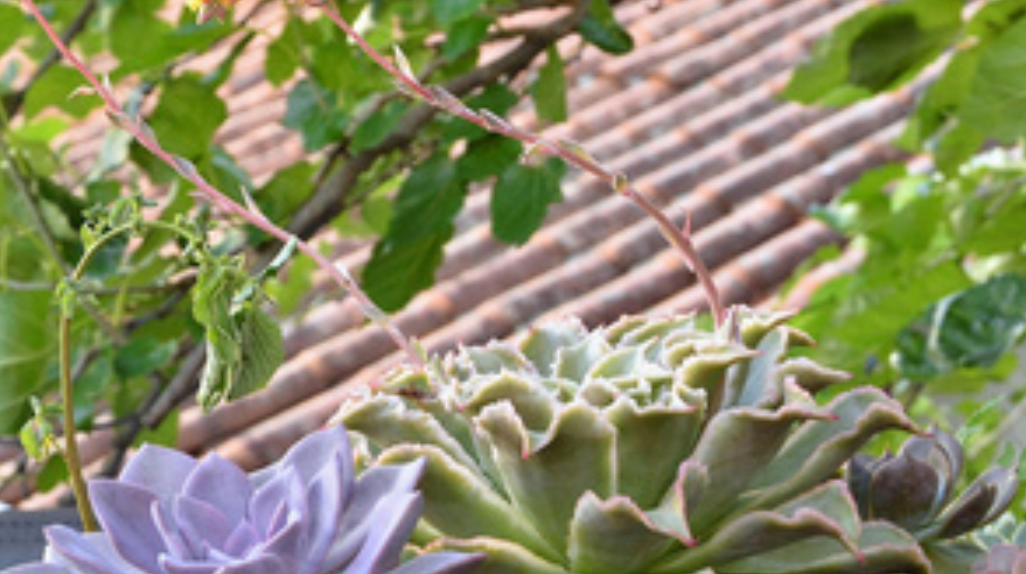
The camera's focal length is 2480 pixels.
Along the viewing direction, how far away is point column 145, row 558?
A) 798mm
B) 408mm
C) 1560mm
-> A) 798mm
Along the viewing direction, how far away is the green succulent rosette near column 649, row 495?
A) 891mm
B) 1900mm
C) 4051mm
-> A) 891mm
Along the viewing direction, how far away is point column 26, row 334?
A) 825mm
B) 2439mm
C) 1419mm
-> C) 1419mm
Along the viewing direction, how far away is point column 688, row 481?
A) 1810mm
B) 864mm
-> B) 864mm
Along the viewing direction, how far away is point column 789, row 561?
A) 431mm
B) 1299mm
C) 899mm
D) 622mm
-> C) 899mm
